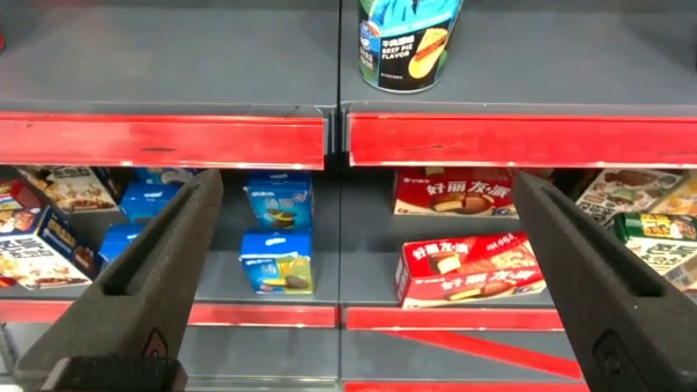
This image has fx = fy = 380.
the point at <579, 286> vs the point at <302, 281>, which is further away
1. the point at <579, 286>
2. the point at <302, 281>
2

What distance is the point at <645, 384> from the camera at?
1. 1.6 in
2. 2.8 in
2

Which would the camera see as farther away: the point at <393, 382> or the point at <465, 65>?
1. the point at <465, 65>
2. the point at <393, 382>
2

camera to the point at <450, 364> distance pls
1. 31.8 in
2. 16.7 in
1

Estimate depth: the point at <16, 340>.
1. 4.4 in
2. 17.3 in
3. 8.7 in
4. 34.2 in
4

If you stretched a string from the point at <450, 364> straight to the point at <465, 65>, how long would it be?
1. 13.7 in
2. 55.2 in
3. 27.5 in
4. 6.9 in
3

